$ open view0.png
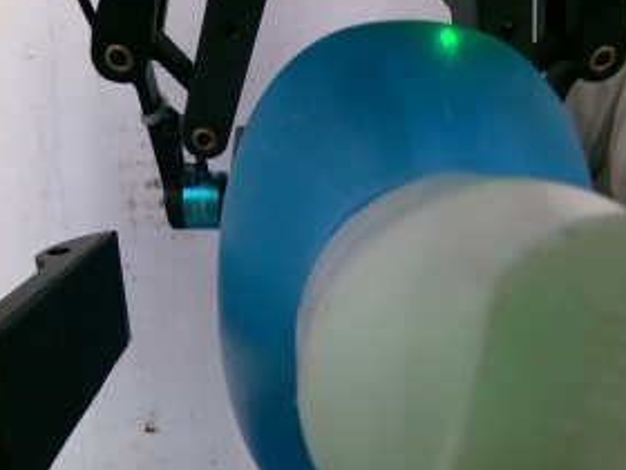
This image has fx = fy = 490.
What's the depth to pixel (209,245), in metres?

0.287 m

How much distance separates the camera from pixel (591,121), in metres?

0.438 m

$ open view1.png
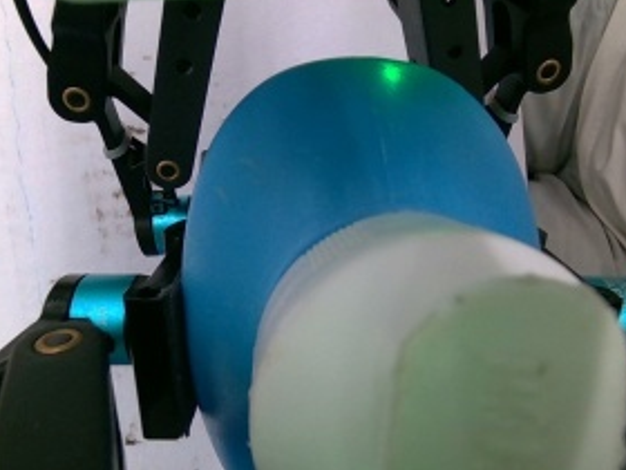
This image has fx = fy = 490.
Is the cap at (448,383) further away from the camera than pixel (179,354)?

no

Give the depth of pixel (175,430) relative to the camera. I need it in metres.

0.087 m

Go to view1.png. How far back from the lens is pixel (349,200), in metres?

0.067 m

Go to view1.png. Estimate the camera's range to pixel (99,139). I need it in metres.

0.277 m

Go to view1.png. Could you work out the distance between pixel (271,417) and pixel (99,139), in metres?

0.262 m

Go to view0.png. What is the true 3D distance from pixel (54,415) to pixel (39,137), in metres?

0.249 m

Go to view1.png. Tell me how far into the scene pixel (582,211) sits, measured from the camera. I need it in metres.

0.443 m

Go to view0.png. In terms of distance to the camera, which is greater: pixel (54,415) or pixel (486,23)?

pixel (486,23)

